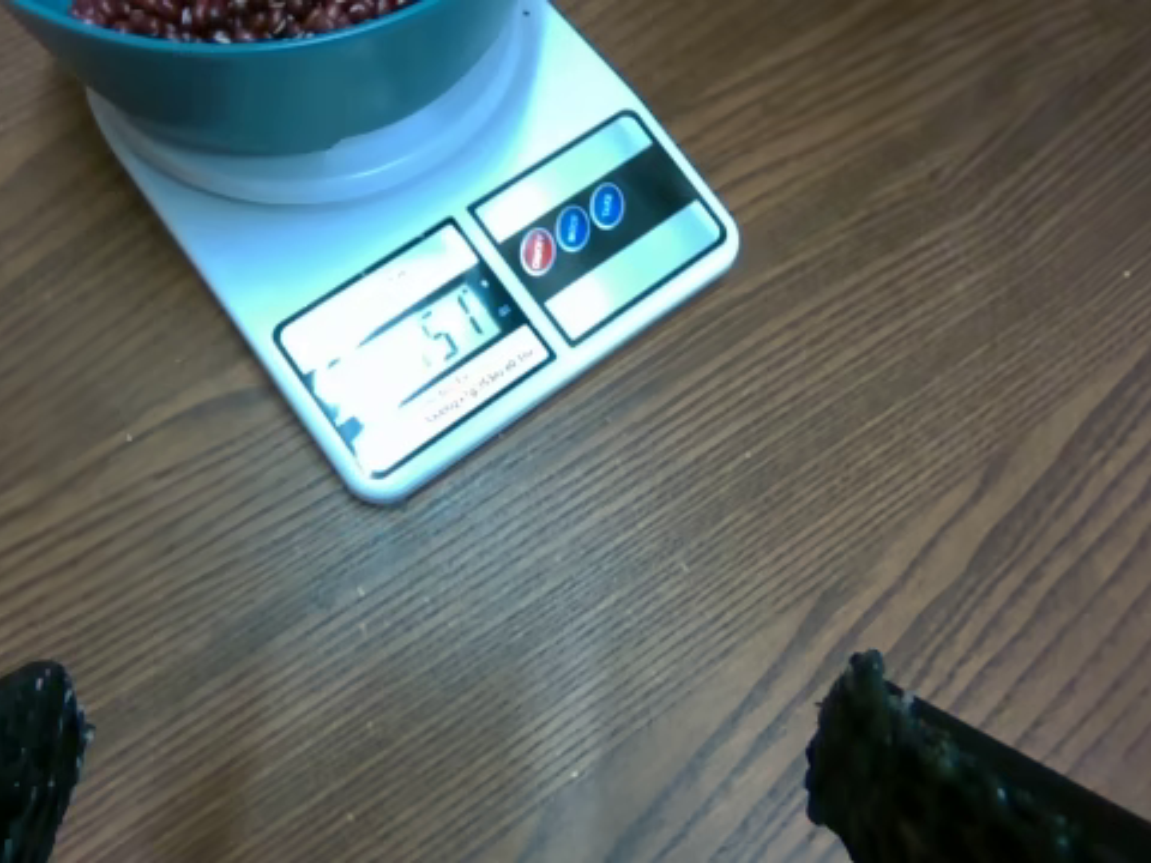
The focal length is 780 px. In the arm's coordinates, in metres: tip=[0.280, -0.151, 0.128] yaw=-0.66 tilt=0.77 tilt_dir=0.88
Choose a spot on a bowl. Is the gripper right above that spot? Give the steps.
Bowl: at (293, 70)
Spot straight below the gripper: (446, 696)
Offset right in the image ≈ -0.037 m
Offset up in the image ≈ 0.132 m
Image right, in the arm's axes = (cos(yaw), sin(yaw)) = (cos(-0.66), sin(-0.66)) = (0.790, -0.613)
Image up, in the arm's axes = (-sin(yaw), cos(yaw)) = (0.613, 0.790)
Move = offset right × image right + offset up × image up = -0.037 × (0.790, -0.613) + 0.132 × (0.613, 0.790) = (0.052, 0.127) m
New position = tip + move = (0.280, -0.151) + (0.052, 0.127) = (0.332, -0.024) m
Distance to move = √(0.052² + 0.127²) = 0.137 m
Lined up (within 0.02 m)? 0.137 ≥ 0.02, so no
